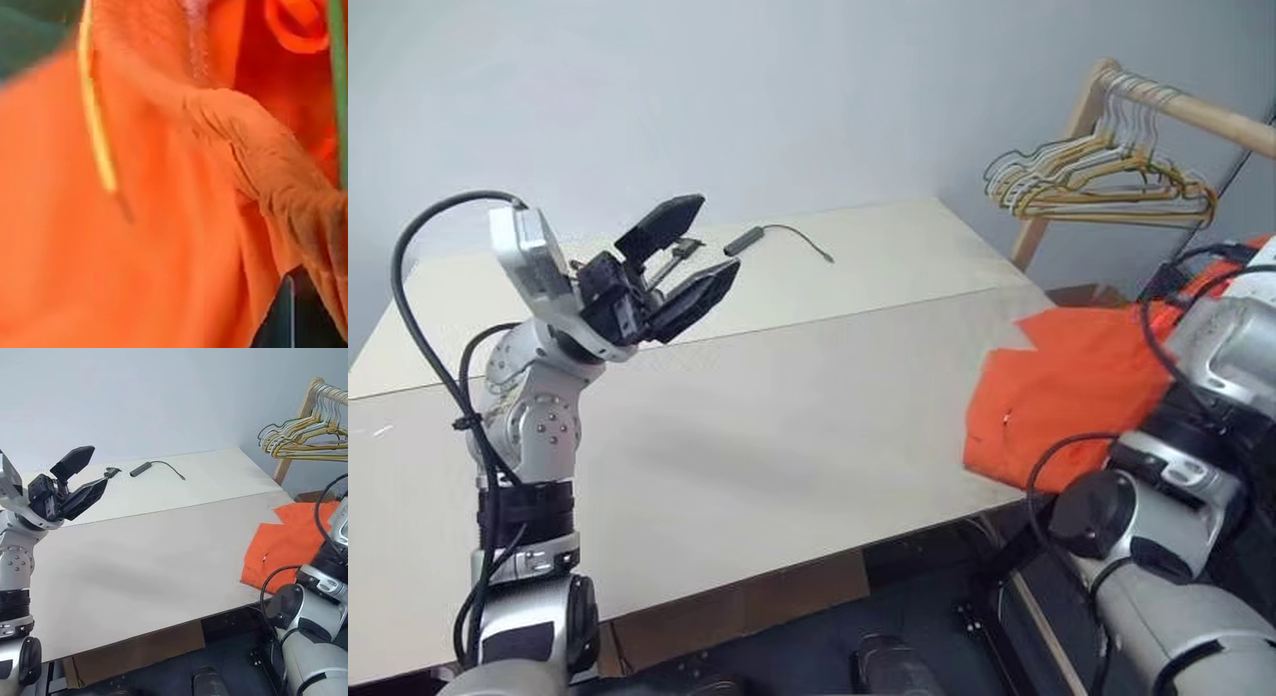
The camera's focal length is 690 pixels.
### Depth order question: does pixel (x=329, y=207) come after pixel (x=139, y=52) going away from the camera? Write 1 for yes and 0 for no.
0

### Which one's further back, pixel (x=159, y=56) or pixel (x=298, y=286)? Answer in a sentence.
In terms of distance to the camera, between pixel (x=159, y=56) and pixel (x=298, y=286) the larger belongs to pixel (x=159, y=56).

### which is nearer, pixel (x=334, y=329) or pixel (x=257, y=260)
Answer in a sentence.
In the depth comparison of pixel (x=334, y=329) and pixel (x=257, y=260), the closer one is pixel (x=334, y=329).

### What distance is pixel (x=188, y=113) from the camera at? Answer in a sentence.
The camera sees pixel (x=188, y=113) at a depth of 8.4 centimetres.

